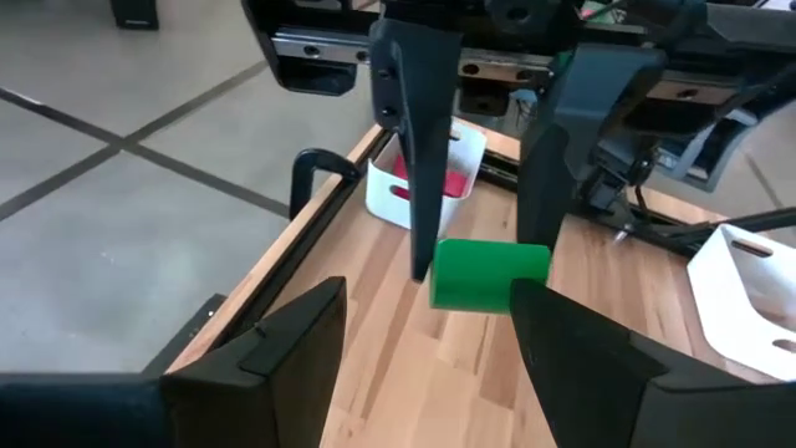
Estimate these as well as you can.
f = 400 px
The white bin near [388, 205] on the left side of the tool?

yes

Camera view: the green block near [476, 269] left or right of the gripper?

right

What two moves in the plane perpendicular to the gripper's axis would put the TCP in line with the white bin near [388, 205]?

left: 2.8cm / down: 10.4cm

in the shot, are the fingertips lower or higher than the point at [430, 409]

higher

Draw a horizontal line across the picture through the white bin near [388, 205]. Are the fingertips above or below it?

below

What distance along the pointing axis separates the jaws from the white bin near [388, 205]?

approximately 42.9cm

